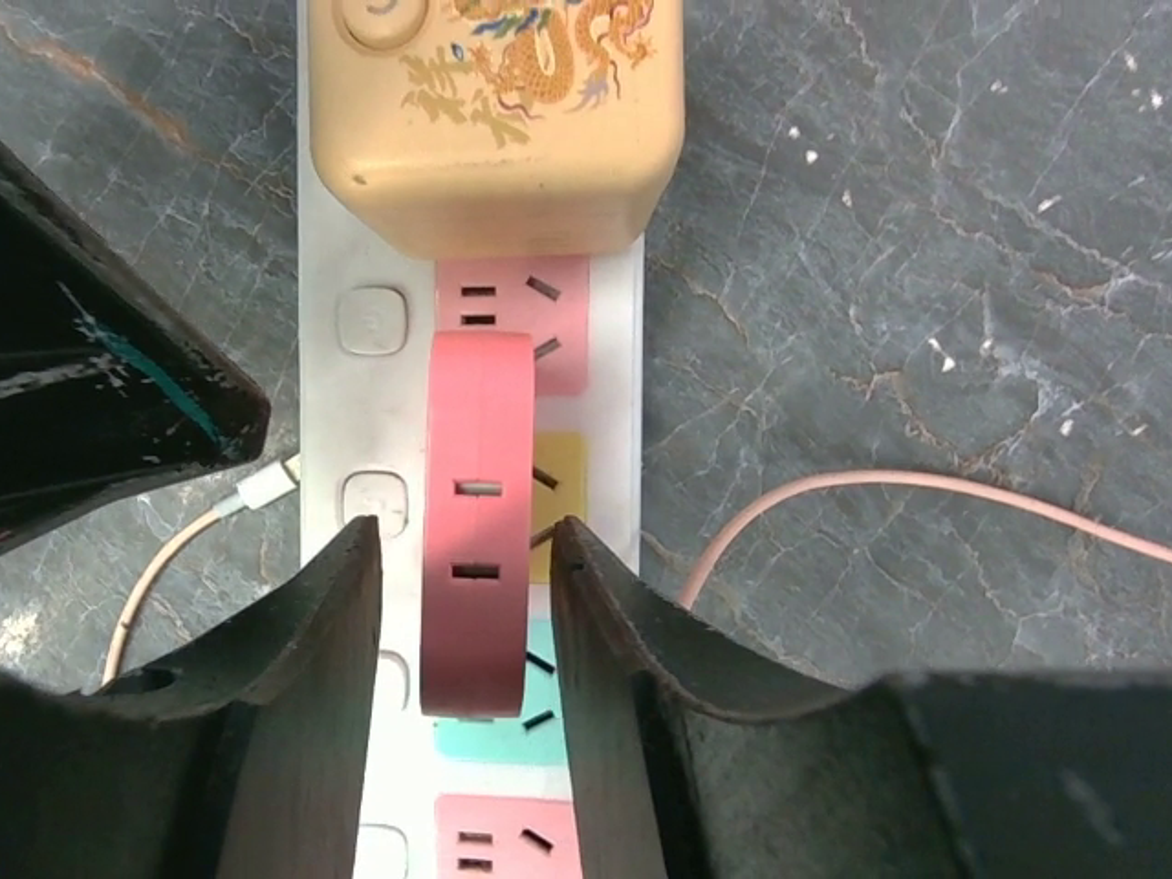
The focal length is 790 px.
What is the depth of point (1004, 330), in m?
0.19
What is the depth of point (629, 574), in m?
0.11
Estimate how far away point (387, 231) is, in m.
0.14
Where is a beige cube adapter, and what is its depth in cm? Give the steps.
Position in the image: (497, 105)
Opposite edges: (310, 129), (682, 129)
Size in pixels = 682 - 310 = 372 px
Real size ≈ 5.5 cm
Depth = focal length · real size / size in pixels = 790 · 5.5 / 372 = 11.7 cm
